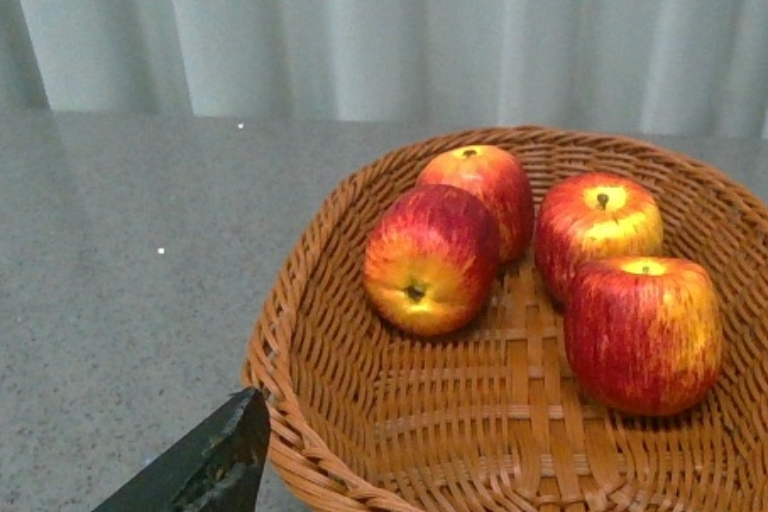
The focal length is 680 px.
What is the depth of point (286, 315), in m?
0.262
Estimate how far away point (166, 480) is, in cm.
7.7
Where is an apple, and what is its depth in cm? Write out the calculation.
Pixel: (643, 343)
Edge pixels: (564, 336), (721, 336)
Size in the image = 721 - 564 = 157 px
True size: about 6.3 cm
Distance = focal length * true size / size in the image = 680 * 6.3 / 157 = 27.3 cm
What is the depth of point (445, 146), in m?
0.435
